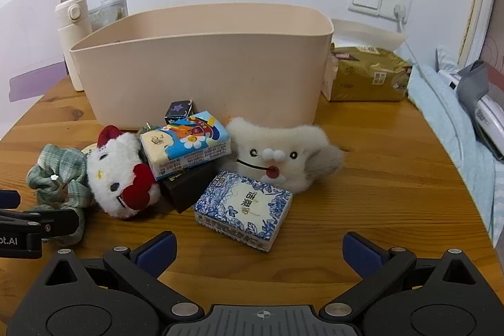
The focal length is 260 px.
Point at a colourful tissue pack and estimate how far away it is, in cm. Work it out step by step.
Pixel: (186, 143)
Edges: (146, 157), (225, 128)
Apparent span = √((225 - 146)² + (157 - 128)²) = 84 px
Physical span ≈ 6.5 cm
Distance from the camera = focal length · physical span / apparent span = 260 · 6.5 / 84 = 20.1 cm
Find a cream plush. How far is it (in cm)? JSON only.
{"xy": [283, 155], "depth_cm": 20.0}
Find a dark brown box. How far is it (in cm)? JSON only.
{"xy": [187, 185], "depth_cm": 19.8}
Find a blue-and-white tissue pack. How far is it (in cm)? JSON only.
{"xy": [243, 209], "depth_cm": 18.6}
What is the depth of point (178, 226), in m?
0.200
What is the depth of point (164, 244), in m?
0.114
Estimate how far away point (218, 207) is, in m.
0.188
